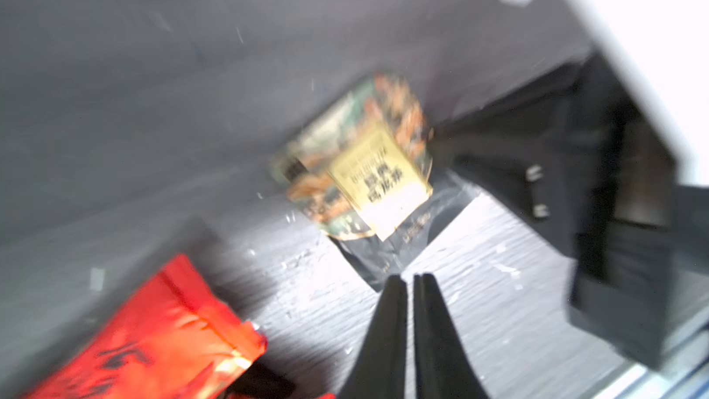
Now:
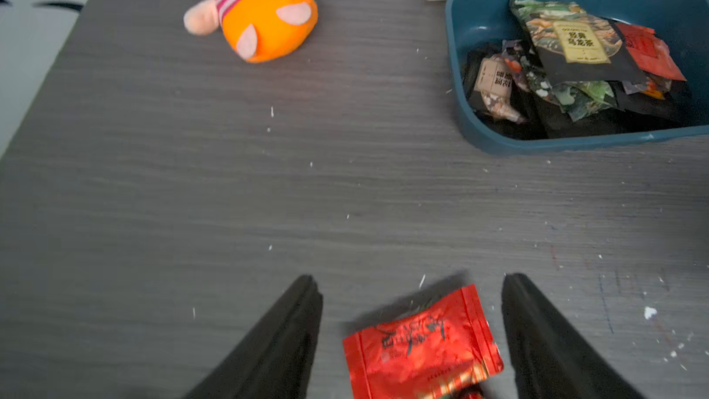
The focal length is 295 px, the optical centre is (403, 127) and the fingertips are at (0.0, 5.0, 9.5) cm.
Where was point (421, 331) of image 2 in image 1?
[95, 380]
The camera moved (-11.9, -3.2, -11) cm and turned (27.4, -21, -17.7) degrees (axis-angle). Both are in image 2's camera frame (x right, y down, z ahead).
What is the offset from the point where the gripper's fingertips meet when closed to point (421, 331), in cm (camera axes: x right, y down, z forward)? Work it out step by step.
In image 1: (95, 380)
Lens distortion: small
Corrected for the turn = (95, 380) rotated by (-27.4, 21, 17.7) degrees = (90, 451)
Parallax in x = 90 - 421 = -331 px
Pixels from centre = 90 - 403 = -313 px
Depth = (focal length * move right - pixels from centre * move ahead) / parallax = (295 * (-11.9) - (-313) * (-11)) / (-331) = (-3510.5 - 3443) / (-331) = -6953.5 / (-331) = 21.0 cm
Right of the camera: about 1.3 cm
Down from the camera: about 13.6 cm
Offset = (right, down, depth) - fingertips = (1.3, 13.6, 21.0) - (0.0, 5.0, 9.5) = (1.3, 8.6, 11.5) cm
Would the fingertips close on that exact spot? no
